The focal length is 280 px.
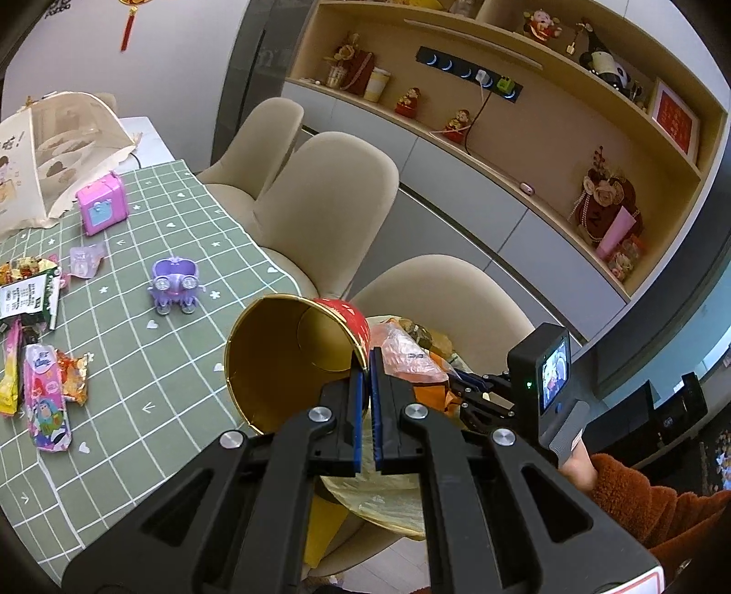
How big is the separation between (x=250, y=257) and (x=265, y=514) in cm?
41.5

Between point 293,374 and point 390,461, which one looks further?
point 293,374

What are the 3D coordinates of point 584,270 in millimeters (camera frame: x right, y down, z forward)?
(629, -61, 613)

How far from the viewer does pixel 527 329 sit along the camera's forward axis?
357 millimetres

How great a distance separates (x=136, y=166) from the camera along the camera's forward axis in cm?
47.7

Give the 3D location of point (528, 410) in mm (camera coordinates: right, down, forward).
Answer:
(137, 98, 188)

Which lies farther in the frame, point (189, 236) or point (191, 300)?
point (189, 236)

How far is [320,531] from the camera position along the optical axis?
13.85 inches

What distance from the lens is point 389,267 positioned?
1071 mm

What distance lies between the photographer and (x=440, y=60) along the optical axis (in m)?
0.848

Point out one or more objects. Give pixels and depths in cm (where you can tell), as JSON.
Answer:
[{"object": "pink box", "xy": [101, 206]}, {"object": "purple toy", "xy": [174, 283], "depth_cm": 27.6}, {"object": "cup", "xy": [293, 361], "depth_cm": 14.6}]

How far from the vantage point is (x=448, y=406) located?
258mm

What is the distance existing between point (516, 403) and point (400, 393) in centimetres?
16.9

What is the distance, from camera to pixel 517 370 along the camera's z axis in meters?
0.194

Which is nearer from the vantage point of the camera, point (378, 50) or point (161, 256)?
point (161, 256)

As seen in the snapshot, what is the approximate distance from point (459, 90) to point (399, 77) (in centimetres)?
30.6

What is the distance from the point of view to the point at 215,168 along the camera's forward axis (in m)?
1.096
